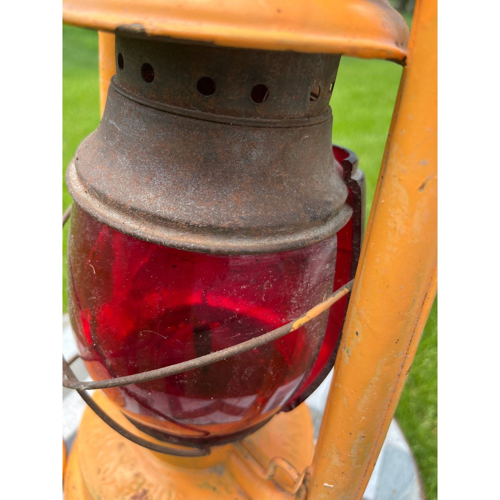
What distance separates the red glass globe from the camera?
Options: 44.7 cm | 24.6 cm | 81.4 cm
24.6 cm
